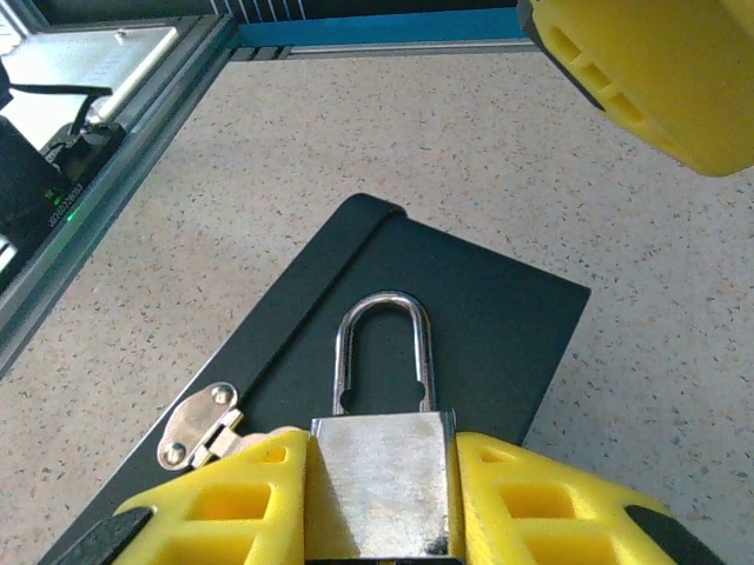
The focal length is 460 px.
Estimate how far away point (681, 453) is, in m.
0.203
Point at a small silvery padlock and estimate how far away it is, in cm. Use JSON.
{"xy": [383, 491], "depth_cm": 8.1}
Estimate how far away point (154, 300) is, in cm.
30.6
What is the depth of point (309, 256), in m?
0.134
